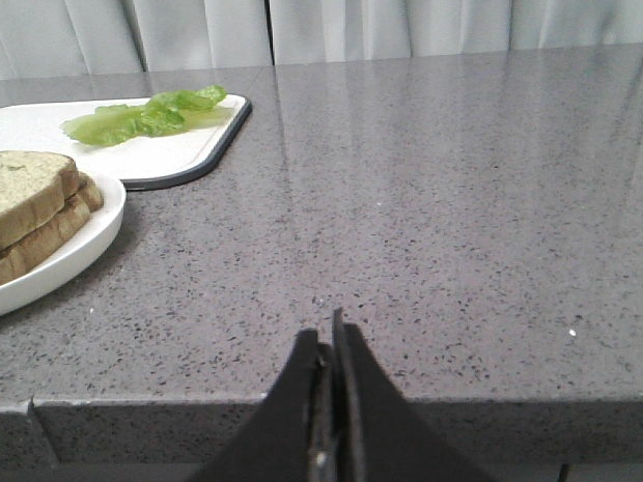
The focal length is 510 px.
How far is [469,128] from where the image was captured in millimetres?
457

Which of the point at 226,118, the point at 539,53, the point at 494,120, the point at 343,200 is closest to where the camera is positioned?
the point at 343,200

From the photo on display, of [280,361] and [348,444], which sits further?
[280,361]

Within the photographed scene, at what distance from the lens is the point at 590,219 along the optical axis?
0.304 m

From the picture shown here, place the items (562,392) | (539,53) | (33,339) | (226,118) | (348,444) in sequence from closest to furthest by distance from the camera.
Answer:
1. (348,444)
2. (562,392)
3. (33,339)
4. (226,118)
5. (539,53)

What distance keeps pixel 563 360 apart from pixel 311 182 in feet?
0.715

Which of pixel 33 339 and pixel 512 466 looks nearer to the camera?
pixel 512 466

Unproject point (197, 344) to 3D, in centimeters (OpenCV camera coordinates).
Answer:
(-5.6, 4.7, 23.3)

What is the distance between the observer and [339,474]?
0.343ft

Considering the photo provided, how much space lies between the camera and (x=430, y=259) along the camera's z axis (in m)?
0.279

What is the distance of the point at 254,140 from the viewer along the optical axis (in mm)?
470

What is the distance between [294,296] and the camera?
0.258 meters

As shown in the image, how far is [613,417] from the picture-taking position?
0.640 ft

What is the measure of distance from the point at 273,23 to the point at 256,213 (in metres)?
0.478

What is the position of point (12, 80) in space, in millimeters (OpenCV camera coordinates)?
(-468, -244, 775)

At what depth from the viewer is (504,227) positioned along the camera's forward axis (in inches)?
11.91

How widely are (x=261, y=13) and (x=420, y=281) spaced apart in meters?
0.584

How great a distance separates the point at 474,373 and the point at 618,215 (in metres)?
0.168

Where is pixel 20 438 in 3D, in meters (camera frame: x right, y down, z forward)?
(-0.125, 0.082, 0.215)

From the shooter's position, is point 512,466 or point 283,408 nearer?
point 283,408

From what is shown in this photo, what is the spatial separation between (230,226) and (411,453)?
270mm

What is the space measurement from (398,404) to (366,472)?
1.9 centimetres

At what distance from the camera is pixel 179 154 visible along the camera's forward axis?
43.0 cm
